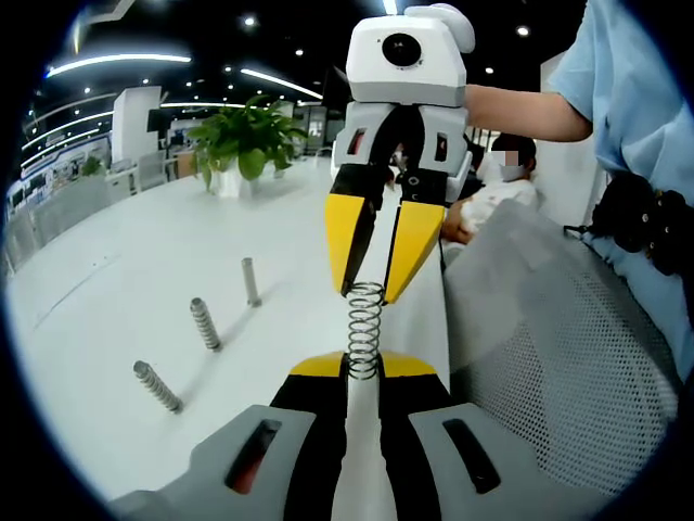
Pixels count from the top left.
What's the camera's distance to the point at (284, 179) in metres? 0.869
Tell me the distance from the camera to the point at (538, 331). Answer in metres. 0.165
Of the point at (509, 239) and the point at (426, 93), which lies nearer to the camera? point at (426, 93)
